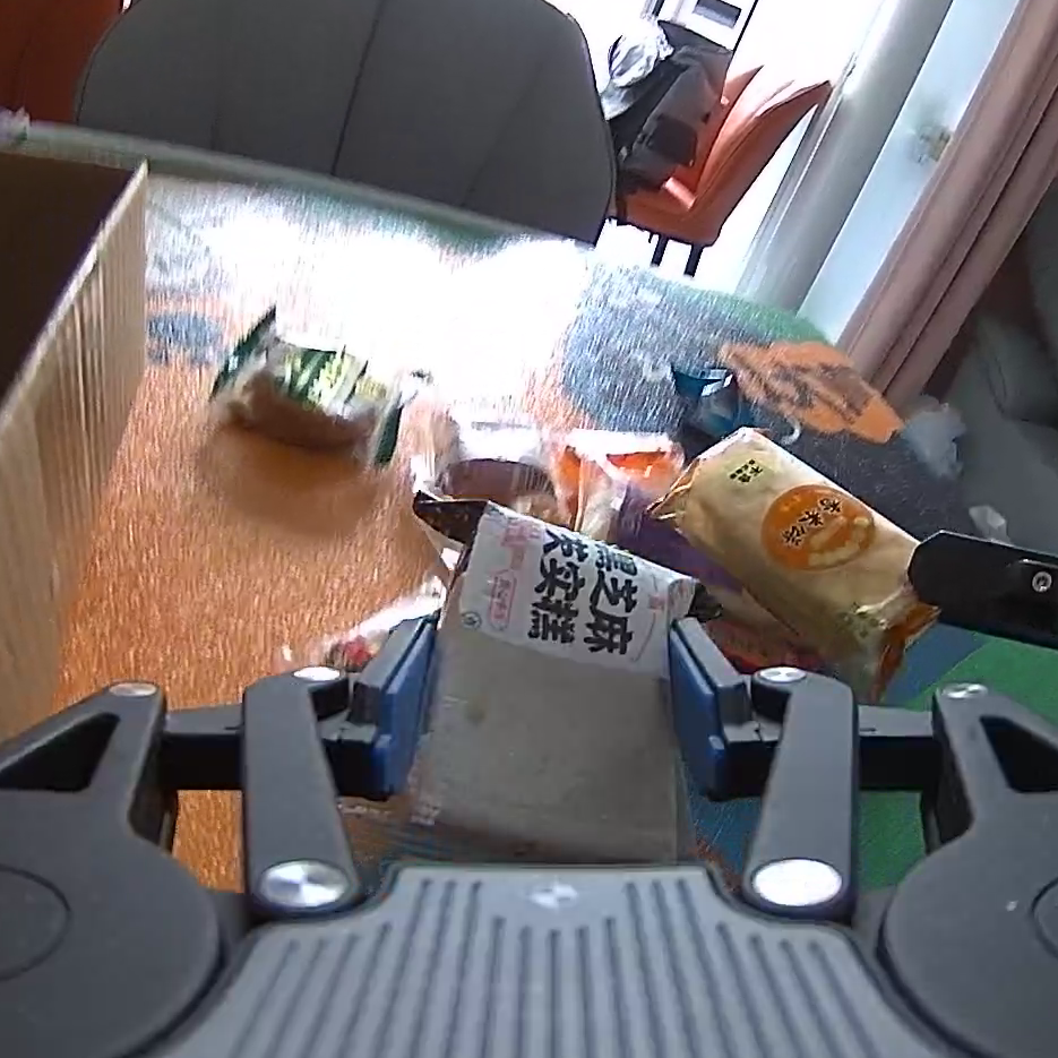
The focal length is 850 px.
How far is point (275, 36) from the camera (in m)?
0.630
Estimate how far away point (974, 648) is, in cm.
36.0
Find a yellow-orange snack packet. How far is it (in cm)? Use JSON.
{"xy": [822, 560], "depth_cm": 20.5}
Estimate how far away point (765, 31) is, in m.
2.155
